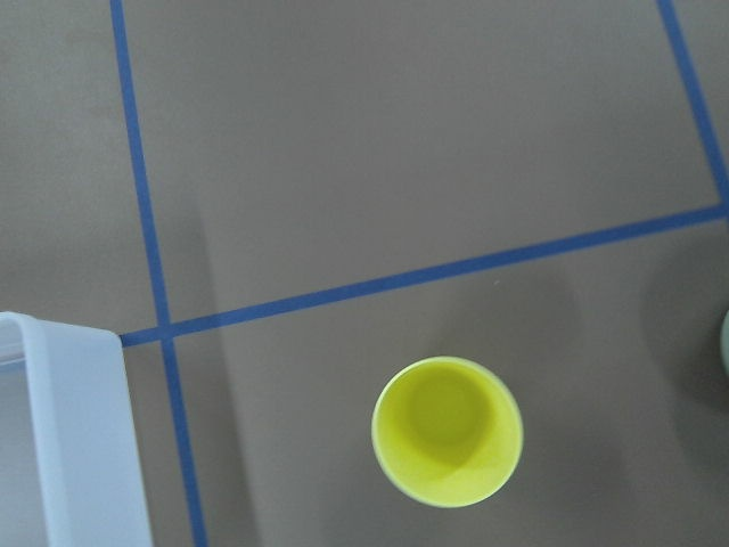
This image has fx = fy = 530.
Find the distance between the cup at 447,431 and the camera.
I'd estimate 340 millimetres.

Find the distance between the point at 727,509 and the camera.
I'd estimate 318 millimetres.

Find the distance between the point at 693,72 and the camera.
I'd estimate 335 millimetres.

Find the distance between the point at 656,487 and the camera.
I'd estimate 325 millimetres.

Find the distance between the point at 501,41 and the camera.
I'd estimate 355 millimetres.

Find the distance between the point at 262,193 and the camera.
I'd estimate 374 millimetres.

